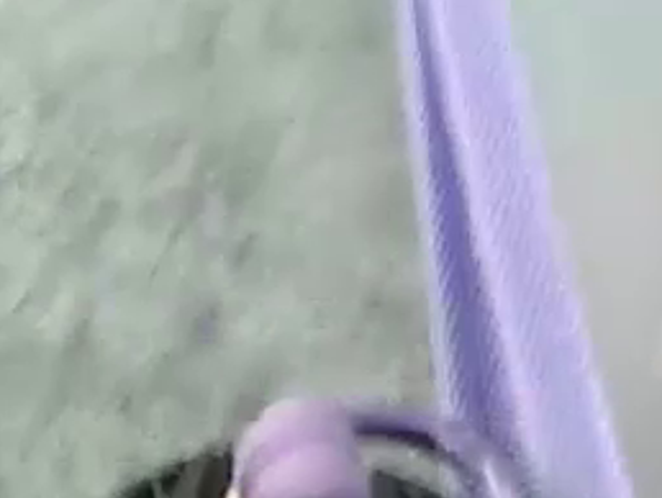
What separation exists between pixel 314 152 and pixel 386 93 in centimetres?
2.2

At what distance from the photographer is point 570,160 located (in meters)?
0.239

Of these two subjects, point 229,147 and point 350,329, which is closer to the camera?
point 350,329

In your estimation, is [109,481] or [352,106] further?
[352,106]

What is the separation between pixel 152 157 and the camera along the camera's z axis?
0.901 feet

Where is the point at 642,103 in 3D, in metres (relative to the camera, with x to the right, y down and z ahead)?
(0.065, -0.030, 0.242)

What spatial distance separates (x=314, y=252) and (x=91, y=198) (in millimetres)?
61

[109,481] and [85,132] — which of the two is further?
[85,132]

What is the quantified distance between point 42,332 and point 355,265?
2.80 inches

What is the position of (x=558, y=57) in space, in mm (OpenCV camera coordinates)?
(50, -42, 256)

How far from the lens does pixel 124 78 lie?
0.962ft

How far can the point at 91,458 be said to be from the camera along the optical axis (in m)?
0.232

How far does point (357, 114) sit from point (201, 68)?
4.7cm

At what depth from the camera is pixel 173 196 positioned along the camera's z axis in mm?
266

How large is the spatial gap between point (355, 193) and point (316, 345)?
0.038 m

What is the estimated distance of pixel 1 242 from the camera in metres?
0.273

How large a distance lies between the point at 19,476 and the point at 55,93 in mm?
106

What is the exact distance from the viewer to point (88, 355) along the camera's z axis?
0.811 feet

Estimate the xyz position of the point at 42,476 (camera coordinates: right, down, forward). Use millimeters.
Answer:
(-58, 46, 233)

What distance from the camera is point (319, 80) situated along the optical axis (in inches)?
10.75

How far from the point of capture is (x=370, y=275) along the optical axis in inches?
9.34
